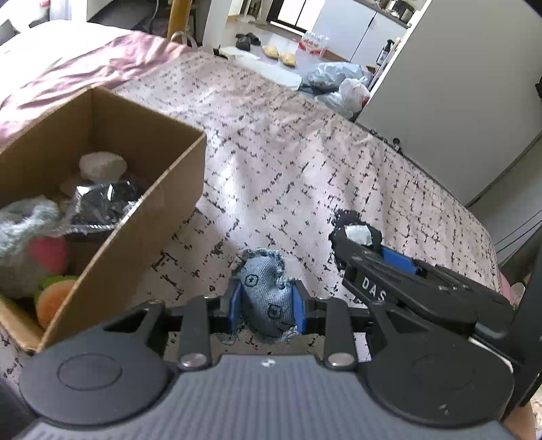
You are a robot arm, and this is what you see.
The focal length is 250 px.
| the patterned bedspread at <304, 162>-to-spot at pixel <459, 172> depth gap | 31 inches. |
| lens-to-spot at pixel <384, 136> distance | 49 inches. |
